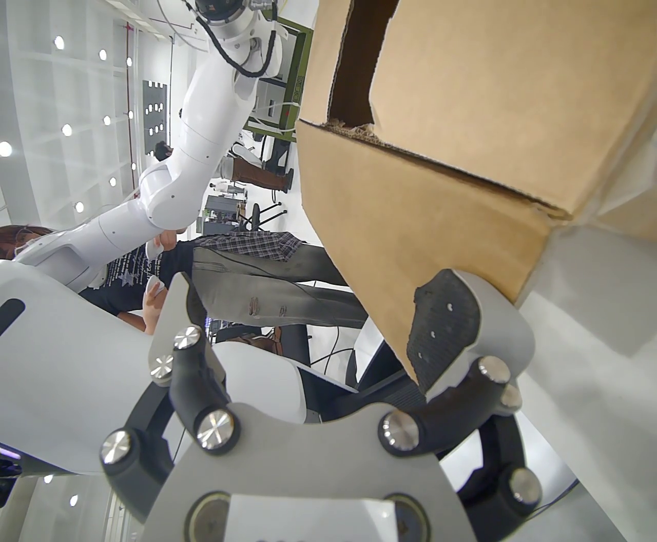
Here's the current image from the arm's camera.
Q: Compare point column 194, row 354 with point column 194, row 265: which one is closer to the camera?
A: Point column 194, row 354
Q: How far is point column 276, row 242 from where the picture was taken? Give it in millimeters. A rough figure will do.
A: 1016 mm
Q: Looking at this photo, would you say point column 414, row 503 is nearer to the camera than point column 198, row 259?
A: Yes
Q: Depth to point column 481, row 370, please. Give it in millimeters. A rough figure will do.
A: 65 mm
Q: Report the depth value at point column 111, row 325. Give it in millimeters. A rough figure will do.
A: 380 mm
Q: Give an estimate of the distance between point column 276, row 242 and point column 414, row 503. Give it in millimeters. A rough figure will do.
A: 1002 mm
